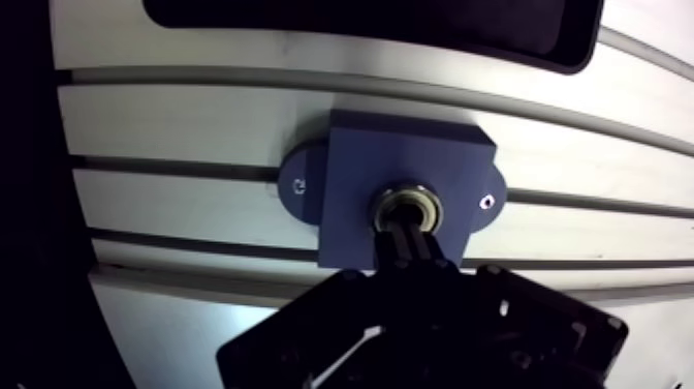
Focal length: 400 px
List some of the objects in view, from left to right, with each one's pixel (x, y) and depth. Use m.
- blue mounting block: [332, 183]; 0.175 m
- metal ring: [431, 207]; 0.175 m

